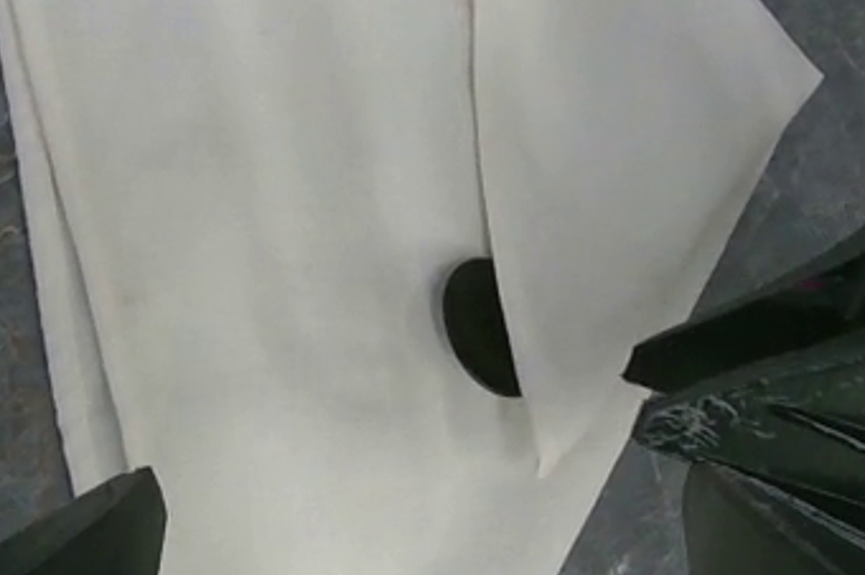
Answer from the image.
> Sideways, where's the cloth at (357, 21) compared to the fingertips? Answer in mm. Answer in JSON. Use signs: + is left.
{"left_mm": 23}
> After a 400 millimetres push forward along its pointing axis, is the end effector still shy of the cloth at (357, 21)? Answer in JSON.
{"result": false}
